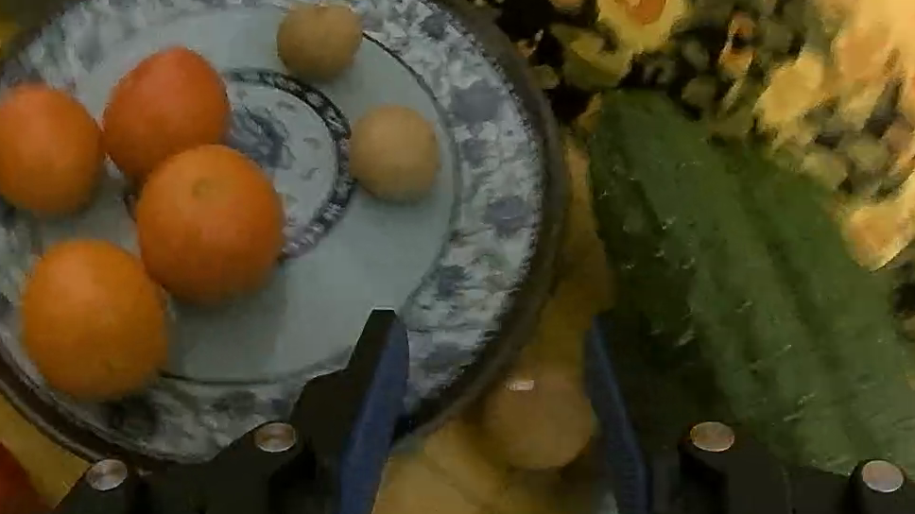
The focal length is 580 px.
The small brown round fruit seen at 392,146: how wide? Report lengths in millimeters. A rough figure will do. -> 23 mm.
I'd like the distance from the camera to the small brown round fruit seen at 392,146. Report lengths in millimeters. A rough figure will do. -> 141 mm.
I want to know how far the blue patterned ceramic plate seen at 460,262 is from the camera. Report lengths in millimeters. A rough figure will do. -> 147 mm.
